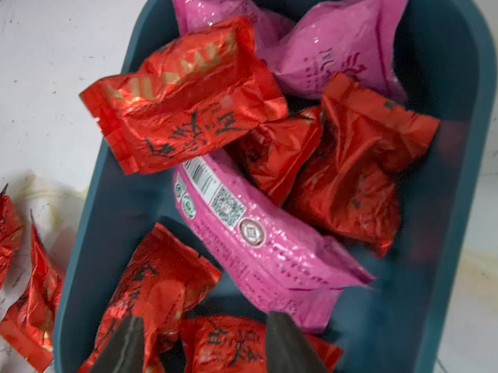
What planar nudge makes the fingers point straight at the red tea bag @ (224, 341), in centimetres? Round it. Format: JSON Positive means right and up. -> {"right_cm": 1, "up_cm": -9}
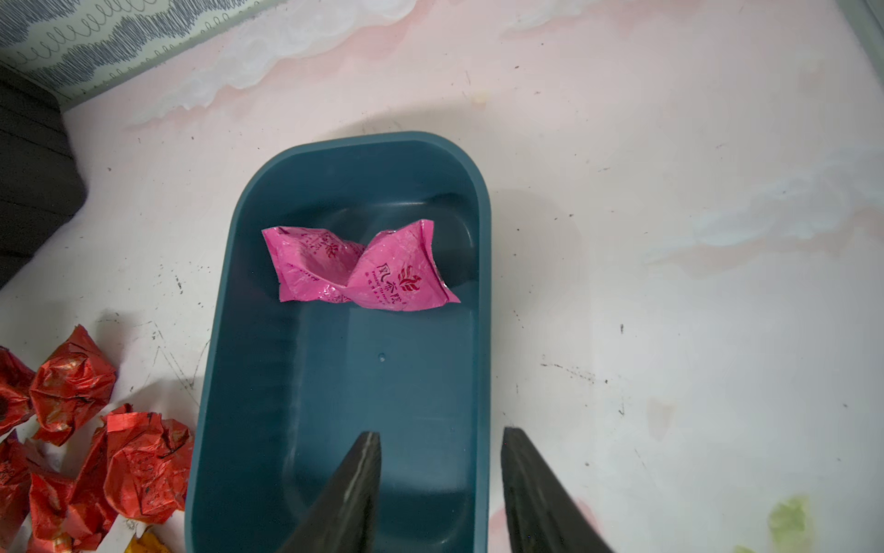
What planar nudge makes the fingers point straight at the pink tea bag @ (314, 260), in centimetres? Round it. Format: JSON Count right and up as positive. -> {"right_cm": -8, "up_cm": 0}
